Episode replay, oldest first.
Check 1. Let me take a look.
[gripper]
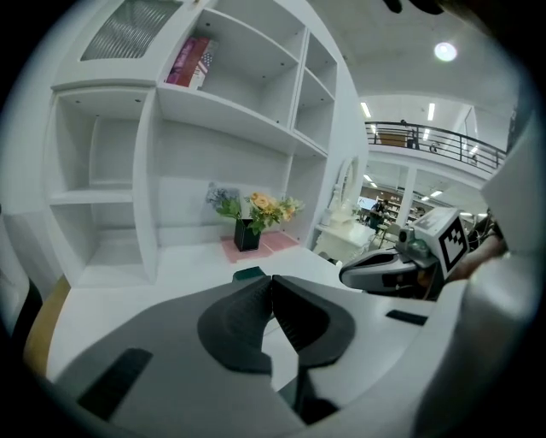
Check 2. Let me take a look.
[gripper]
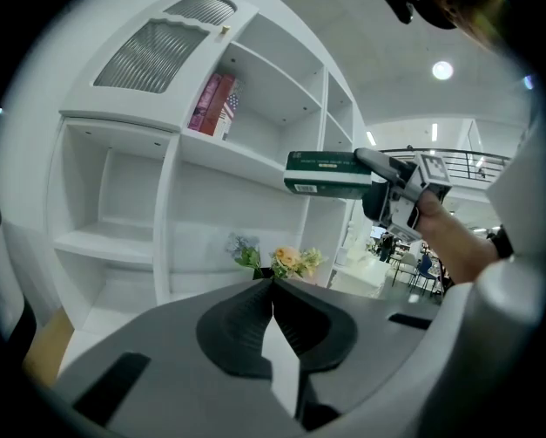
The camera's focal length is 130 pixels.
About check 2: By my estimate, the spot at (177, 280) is 424 millimeters from the camera.
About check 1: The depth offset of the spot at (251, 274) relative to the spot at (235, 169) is -251 millimeters.
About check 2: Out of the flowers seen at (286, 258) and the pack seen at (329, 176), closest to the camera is the pack.
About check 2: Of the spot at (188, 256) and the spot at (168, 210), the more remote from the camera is the spot at (188, 256).
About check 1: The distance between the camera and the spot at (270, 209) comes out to 432 millimeters.
